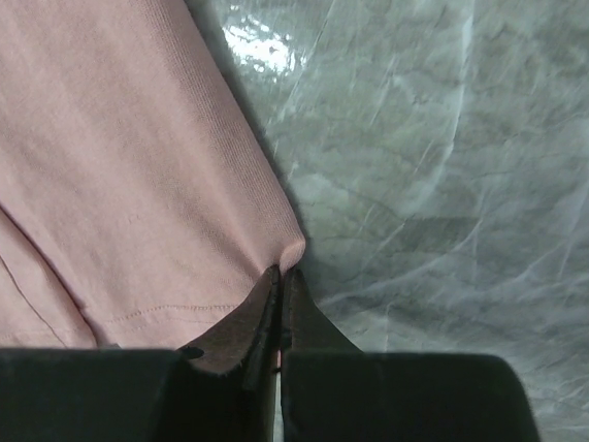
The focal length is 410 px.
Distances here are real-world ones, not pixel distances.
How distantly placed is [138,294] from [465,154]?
0.477ft

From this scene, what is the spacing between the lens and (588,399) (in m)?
0.137

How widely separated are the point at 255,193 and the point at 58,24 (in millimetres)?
77

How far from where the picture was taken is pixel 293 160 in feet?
0.409

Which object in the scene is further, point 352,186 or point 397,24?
point 352,186

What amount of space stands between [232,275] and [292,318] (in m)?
0.062

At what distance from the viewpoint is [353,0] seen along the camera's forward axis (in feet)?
0.312

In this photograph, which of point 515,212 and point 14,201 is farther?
point 14,201

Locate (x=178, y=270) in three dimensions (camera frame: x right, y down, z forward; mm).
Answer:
(-46, 20, 161)

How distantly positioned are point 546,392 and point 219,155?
0.140 meters

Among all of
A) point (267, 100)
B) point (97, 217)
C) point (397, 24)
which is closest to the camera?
point (397, 24)

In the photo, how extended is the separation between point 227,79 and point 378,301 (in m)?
0.089

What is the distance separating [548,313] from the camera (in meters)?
0.124

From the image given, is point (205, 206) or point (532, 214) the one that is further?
point (205, 206)

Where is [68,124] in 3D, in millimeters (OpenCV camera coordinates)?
(-79, -34, 143)

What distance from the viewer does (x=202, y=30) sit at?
0.112m

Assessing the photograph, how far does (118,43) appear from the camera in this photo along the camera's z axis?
0.116m

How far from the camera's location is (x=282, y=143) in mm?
123

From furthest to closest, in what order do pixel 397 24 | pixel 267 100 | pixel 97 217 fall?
1. pixel 97 217
2. pixel 267 100
3. pixel 397 24

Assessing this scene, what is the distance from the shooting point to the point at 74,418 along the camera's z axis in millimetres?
30

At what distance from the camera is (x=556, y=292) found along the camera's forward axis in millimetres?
119

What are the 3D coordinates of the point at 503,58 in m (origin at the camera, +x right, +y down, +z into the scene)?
(0.047, -0.037, 0.091)
